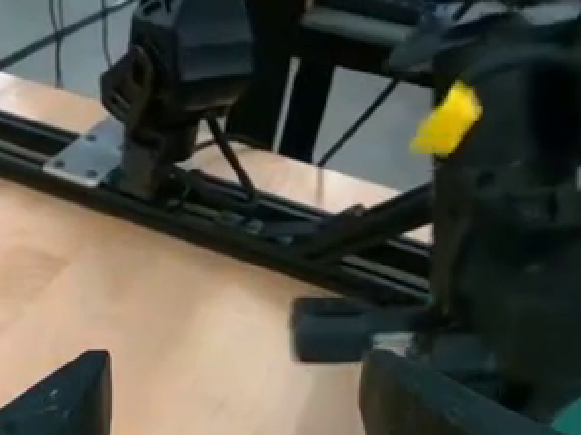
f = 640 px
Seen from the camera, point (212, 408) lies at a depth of 36.3 cm.
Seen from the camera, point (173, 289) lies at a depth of 44.3 cm.
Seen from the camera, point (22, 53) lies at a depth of 294.5 cm.
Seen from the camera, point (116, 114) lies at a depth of 46.9 cm.
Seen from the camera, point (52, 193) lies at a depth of 50.2 cm.
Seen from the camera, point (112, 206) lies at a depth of 49.3 cm.
